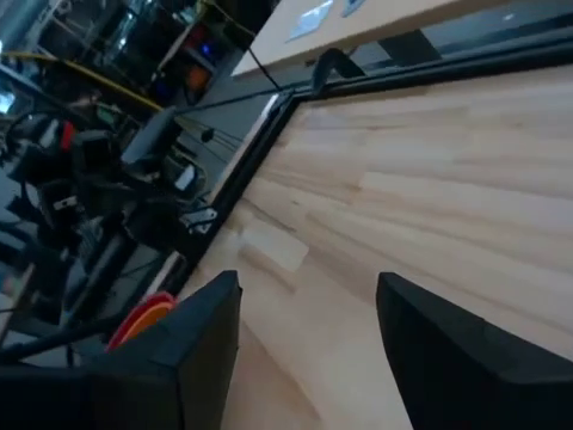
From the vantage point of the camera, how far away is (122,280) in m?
1.141

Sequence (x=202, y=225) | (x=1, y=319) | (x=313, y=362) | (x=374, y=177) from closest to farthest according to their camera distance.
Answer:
(x=313, y=362) → (x=374, y=177) → (x=202, y=225) → (x=1, y=319)

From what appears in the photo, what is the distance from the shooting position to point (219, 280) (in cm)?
9.5

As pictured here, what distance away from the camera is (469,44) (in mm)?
478

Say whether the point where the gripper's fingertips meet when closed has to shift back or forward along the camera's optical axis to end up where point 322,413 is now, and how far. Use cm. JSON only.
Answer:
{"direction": "forward", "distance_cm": 24.8}

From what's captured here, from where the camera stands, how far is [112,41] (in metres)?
4.312

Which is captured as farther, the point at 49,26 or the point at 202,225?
the point at 49,26

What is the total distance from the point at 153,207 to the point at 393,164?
17.41 inches

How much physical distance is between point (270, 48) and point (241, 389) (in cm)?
92.0

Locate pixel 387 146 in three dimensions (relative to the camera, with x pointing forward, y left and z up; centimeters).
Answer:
(50.3, -13.0, 8.9)

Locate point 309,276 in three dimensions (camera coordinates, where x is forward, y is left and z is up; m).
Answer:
(0.482, -0.029, -0.077)

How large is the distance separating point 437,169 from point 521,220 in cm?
11.6

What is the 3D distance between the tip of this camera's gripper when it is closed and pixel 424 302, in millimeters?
35

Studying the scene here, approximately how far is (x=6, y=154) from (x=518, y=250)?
2.154 ft

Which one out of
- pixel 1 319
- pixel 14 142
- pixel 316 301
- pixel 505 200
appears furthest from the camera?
pixel 1 319

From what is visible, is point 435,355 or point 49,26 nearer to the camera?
point 435,355

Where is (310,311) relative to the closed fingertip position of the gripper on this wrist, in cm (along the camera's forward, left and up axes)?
(33.7, -2.1, -9.2)

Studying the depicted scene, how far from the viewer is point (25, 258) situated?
3.212 meters

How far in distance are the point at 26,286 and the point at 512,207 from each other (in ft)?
11.263

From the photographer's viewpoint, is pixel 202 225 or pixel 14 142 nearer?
pixel 14 142

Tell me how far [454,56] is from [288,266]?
1.090ft

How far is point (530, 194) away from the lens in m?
0.319

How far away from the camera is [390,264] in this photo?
392 mm

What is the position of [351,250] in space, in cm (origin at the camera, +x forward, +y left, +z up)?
(44.9, -7.5, -4.1)

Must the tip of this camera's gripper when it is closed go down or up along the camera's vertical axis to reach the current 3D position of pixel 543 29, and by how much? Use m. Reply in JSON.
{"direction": "up", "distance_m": 0.211}

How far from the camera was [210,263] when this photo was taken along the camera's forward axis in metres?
0.735

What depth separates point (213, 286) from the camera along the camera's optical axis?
3.56 inches
